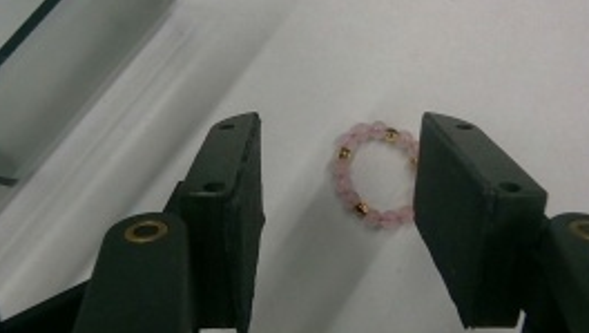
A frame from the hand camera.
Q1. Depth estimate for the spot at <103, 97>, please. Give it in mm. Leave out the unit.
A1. 132

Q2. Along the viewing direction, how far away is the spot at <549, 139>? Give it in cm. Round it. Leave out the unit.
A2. 13

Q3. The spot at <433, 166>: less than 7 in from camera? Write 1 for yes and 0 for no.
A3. 1

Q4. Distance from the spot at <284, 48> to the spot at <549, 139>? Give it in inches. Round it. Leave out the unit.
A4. 3

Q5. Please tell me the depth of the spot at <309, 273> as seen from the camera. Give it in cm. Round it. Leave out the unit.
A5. 12

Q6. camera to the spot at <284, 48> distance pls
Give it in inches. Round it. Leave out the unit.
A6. 5

